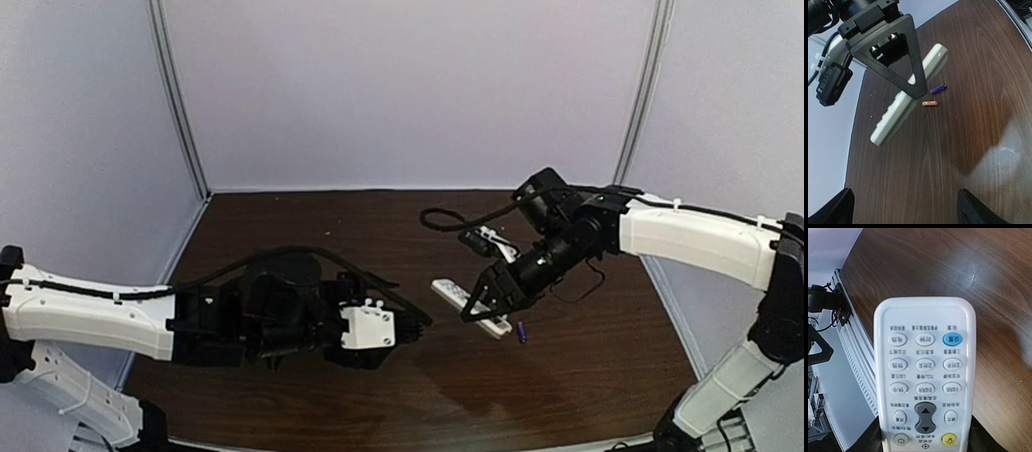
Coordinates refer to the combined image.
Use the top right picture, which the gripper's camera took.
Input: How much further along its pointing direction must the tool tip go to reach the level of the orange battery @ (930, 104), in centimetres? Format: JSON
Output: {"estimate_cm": 28.7}
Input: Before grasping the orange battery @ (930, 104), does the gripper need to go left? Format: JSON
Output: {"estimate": false}
